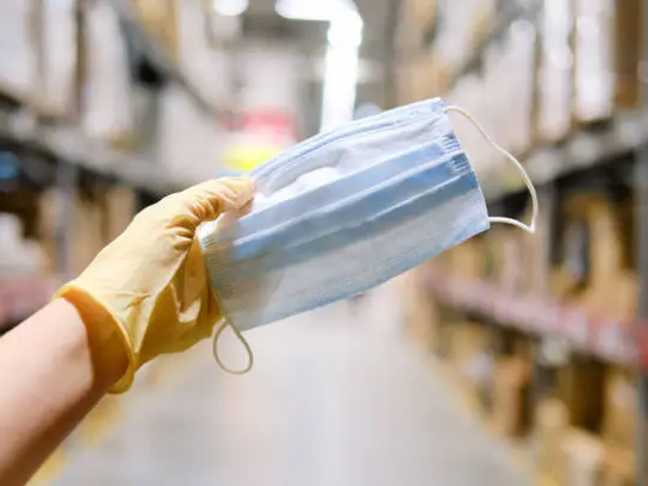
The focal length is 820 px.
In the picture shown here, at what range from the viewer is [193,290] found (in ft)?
3.24

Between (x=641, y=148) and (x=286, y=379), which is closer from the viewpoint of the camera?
(x=641, y=148)

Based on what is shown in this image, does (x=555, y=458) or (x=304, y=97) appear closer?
(x=555, y=458)

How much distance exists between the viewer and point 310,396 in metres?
4.48

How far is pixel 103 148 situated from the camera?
3.78 m

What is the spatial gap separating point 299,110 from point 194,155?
256 inches

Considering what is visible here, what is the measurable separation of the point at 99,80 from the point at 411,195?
2.75 m

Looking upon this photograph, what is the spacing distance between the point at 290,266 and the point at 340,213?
91 mm

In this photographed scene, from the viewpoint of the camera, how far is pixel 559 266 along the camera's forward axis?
3.09 metres

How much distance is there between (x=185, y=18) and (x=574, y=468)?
4.39 meters

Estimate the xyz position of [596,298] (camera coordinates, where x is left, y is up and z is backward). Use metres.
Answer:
(-0.85, -0.17, -2.55)

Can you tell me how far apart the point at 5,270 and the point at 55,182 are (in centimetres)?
157

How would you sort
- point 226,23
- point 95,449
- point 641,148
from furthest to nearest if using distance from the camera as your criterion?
point 226,23 → point 95,449 → point 641,148

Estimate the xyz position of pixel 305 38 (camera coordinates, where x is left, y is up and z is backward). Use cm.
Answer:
(26, 289, -1156)

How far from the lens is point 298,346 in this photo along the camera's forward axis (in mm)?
6615

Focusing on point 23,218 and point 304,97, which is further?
point 304,97

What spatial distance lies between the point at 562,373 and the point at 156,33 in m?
3.00

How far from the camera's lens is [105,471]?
9.96 ft

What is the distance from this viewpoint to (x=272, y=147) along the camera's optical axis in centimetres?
875

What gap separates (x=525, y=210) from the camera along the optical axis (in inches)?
169

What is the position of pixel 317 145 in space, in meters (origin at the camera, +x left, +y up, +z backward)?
(0.01, 0.12, -1.05)

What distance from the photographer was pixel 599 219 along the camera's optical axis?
2.56 metres

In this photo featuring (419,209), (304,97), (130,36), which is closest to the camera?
(419,209)
